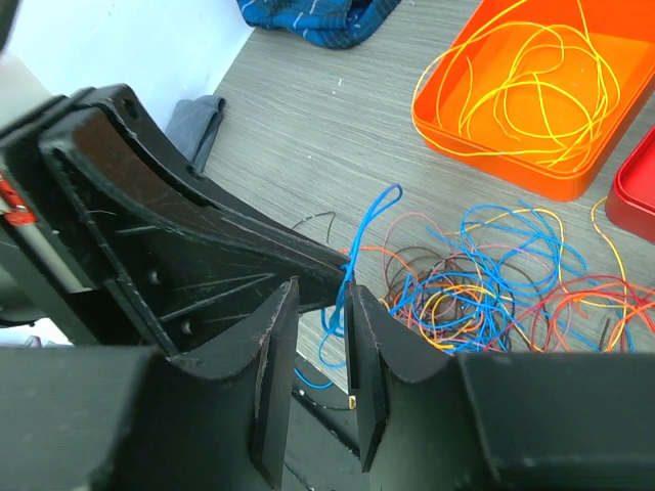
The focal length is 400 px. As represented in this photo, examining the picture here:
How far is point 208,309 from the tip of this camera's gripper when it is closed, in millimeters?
52

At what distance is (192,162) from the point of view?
634 millimetres

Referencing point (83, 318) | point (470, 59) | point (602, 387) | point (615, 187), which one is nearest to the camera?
point (602, 387)

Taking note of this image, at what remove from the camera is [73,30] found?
0.573 meters

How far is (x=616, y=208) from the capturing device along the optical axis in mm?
332

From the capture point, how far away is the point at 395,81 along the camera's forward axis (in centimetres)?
51.9

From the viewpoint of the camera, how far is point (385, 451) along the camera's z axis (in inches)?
2.73

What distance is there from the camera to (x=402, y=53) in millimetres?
528

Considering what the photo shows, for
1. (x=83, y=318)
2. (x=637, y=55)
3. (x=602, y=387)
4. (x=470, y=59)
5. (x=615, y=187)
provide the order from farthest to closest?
(x=470, y=59) > (x=637, y=55) > (x=615, y=187) > (x=83, y=318) > (x=602, y=387)

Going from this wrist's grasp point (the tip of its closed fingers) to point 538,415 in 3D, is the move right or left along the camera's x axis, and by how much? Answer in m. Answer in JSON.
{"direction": "right", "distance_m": 0.019}

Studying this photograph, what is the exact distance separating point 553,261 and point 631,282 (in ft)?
0.203

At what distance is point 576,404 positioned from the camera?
32mm

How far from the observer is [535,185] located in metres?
0.380

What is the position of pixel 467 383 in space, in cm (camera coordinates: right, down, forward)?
(1.2, 1.2, 3.4)

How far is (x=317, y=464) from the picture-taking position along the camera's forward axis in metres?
0.411

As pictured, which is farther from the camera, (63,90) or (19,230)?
(63,90)

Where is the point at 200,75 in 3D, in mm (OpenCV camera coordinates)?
(-240, -316, 740)

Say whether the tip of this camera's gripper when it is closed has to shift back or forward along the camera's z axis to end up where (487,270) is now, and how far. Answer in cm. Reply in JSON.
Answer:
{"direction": "forward", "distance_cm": 23.9}

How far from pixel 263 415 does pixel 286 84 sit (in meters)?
0.608

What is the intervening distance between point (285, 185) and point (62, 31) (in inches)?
15.35

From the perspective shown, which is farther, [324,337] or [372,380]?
[324,337]

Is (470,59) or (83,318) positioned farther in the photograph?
(470,59)

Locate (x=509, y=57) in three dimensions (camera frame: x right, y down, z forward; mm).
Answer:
(205, -213, 451)

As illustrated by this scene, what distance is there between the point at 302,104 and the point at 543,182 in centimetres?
35.4

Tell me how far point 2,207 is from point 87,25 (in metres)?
0.629

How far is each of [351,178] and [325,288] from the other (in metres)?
0.352

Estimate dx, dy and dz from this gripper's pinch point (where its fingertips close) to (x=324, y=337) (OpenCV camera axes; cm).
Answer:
(-0.2, 8.6, 30.3)
